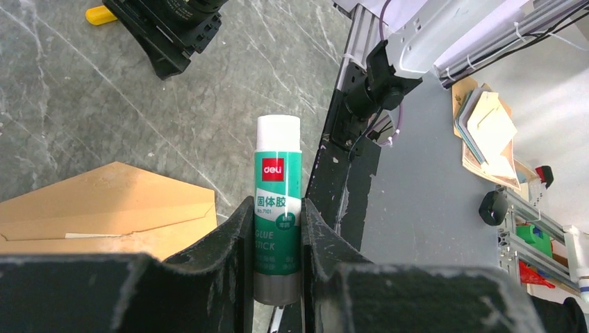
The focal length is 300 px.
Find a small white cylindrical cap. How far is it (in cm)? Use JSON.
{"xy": [278, 126], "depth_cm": 11.6}
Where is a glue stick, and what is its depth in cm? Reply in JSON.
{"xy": [278, 164], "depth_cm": 11.4}
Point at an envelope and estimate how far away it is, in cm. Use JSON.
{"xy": [117, 209], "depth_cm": 33.9}
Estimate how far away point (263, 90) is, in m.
0.494
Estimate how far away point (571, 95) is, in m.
0.969
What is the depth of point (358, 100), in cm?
53.4
